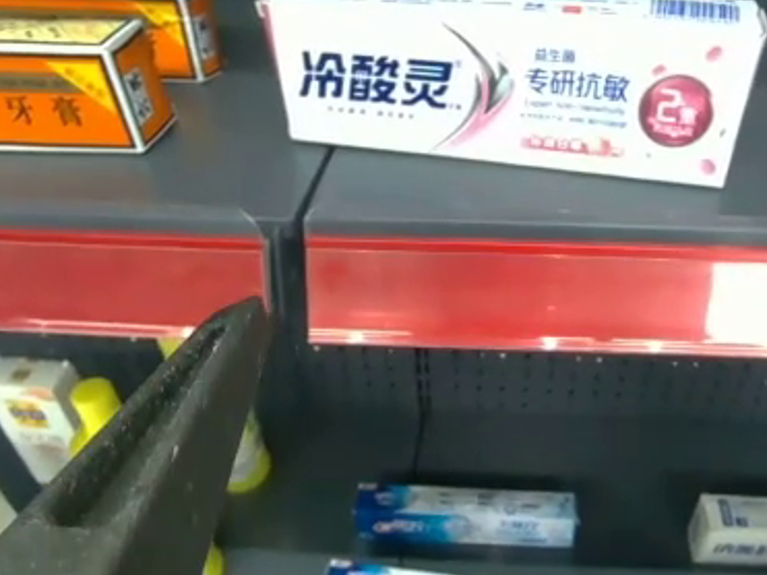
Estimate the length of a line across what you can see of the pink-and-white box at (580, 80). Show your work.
Real span ≈ 18.5 cm
Opposite edges: (276, 60), (748, 92)
Apparent span = √((748 − 276)² + (92 − 60)²) = 473 px
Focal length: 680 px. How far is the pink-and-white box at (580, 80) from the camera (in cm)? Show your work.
Depth = focal length × real span / apparent span = 680 × 18.5 / 473 = 26.6 cm
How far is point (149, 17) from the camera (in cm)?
32.8
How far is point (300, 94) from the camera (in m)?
0.281
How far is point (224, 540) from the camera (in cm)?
63.4
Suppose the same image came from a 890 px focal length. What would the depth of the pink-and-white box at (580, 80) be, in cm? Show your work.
Depth = focal length × real span / apparent span = 890 × 18.5 / 473 = 34.8 cm
